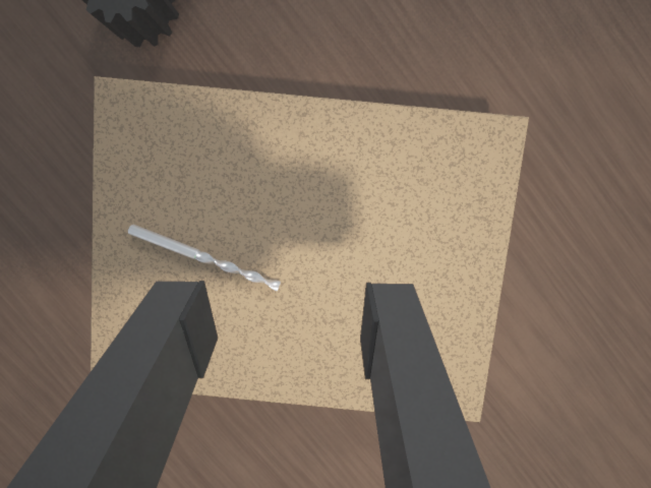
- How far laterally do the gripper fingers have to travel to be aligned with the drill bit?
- 4.6 cm left
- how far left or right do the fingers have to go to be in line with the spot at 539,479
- 14.1 cm right
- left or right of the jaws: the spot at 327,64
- right
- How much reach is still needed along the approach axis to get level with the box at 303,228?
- approximately 5.8 cm
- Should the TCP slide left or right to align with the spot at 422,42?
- right
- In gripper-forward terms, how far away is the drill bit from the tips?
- approximately 5.0 cm
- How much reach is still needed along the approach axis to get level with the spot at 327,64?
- approximately 12.1 cm
